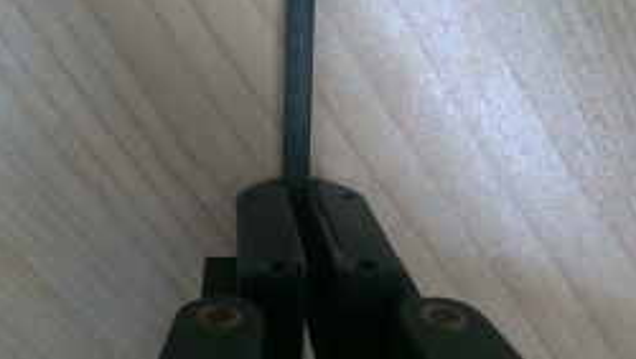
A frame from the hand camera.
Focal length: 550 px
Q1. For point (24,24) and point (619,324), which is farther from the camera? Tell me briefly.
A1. Point (619,324), by depth.

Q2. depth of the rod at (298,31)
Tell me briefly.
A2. About 9.8 cm from the camera.

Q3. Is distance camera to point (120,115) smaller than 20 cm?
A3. Yep

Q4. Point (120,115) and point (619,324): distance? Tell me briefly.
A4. approx 10.9 cm

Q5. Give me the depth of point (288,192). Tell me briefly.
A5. Point (288,192) sits about 10.0 cm away.

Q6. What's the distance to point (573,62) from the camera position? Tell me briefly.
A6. Somewhere near 10.6 cm.

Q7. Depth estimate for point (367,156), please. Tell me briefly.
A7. Looks like 10.6 cm.

